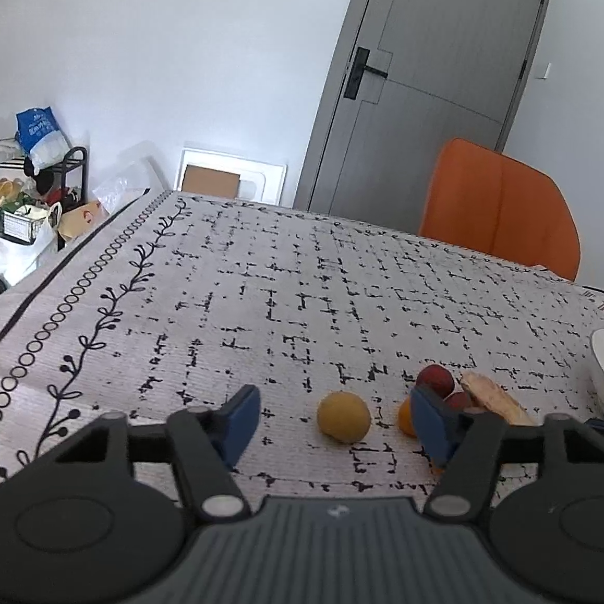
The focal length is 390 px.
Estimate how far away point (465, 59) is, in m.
1.434
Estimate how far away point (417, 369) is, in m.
0.261
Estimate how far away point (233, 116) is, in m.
1.478
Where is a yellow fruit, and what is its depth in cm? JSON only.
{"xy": [344, 417], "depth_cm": 18.7}
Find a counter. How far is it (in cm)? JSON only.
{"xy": [289, 286], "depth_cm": 31.3}
